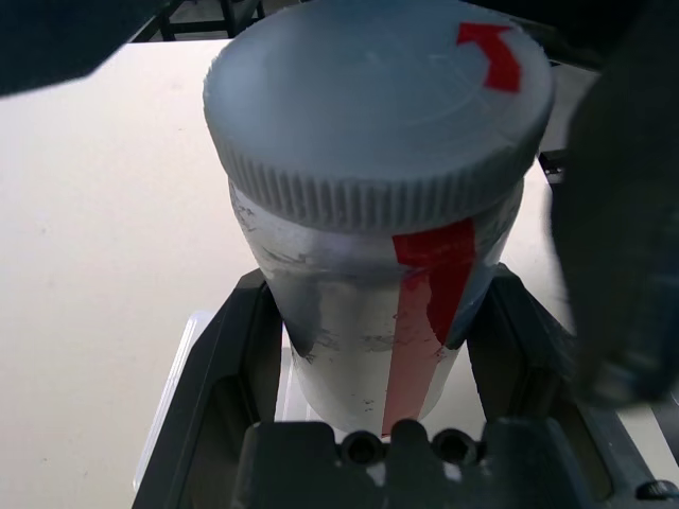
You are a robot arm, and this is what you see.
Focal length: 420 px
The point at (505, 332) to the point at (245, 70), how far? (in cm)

7.0

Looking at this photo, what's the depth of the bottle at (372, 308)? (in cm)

7.2

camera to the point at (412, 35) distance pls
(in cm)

6.3

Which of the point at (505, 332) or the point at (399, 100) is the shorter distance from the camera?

point at (399, 100)

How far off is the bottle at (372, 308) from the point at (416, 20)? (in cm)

4.7

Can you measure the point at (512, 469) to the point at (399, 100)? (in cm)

5.3

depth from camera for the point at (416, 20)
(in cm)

6.5

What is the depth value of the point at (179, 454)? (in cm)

6.9

